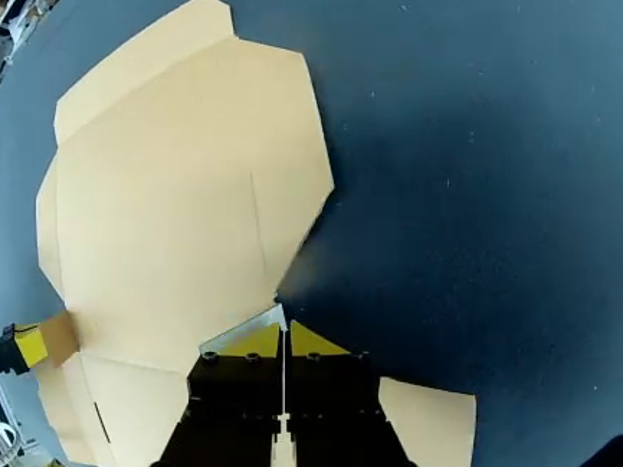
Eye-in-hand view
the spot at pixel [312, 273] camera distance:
13 centimetres
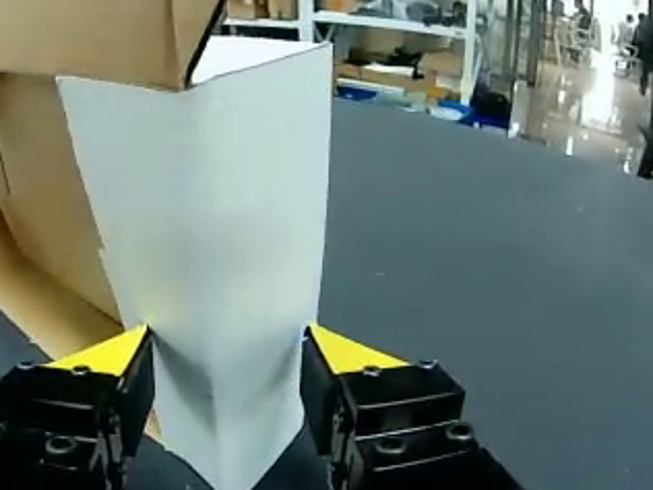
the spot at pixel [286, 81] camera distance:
8 centimetres
